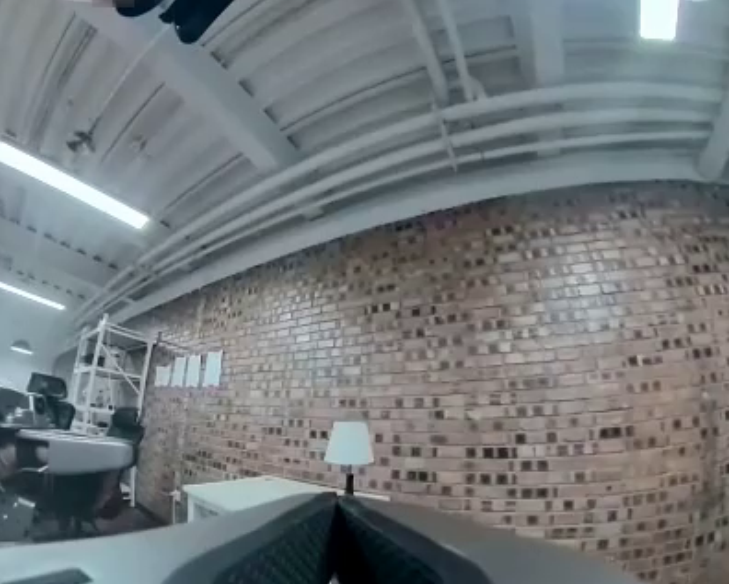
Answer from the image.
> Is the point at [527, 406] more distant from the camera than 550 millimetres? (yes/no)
Yes
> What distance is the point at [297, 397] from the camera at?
152.1 centimetres
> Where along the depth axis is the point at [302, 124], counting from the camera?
173.0 centimetres
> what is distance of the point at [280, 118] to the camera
169.4 centimetres
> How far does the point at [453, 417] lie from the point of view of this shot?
115.8 centimetres
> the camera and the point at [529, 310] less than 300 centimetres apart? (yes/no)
Yes
